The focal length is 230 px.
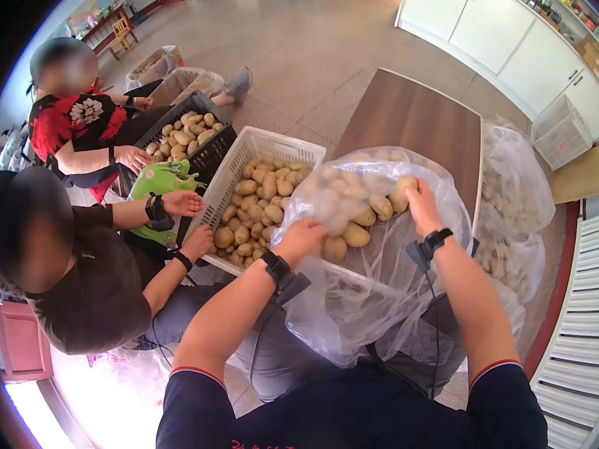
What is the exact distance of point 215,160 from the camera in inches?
34.36

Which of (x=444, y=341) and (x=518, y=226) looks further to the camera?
(x=518, y=226)

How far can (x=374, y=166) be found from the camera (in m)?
0.57

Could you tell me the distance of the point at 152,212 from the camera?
554 mm

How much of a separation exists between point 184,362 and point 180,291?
286mm

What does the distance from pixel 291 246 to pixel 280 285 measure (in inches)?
2.87

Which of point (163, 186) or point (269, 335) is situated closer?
point (269, 335)

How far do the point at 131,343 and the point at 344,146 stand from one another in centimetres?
96.7

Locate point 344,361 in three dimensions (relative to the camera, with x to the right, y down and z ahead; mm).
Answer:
(87, 286, 415)

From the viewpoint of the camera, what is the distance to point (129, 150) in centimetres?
66.5

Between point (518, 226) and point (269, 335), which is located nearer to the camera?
point (269, 335)

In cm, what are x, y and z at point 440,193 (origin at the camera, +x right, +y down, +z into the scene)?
(31.9, -7.5, 45.2)

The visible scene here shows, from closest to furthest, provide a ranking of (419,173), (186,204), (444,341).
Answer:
(444,341), (419,173), (186,204)

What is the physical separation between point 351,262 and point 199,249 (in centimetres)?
43.7

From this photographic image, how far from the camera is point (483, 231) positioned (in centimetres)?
77.8

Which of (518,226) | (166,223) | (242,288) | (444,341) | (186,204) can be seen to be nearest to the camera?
(242,288)

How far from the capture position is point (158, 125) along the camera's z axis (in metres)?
0.81

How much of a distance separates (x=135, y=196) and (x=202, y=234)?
25.9 cm

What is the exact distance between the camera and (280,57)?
132.7 cm

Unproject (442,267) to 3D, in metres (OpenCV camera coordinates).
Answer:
(0.269, 0.081, 0.371)

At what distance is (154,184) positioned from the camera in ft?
1.90

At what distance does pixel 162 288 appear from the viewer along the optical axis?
0.47 meters

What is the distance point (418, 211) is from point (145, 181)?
0.74 metres
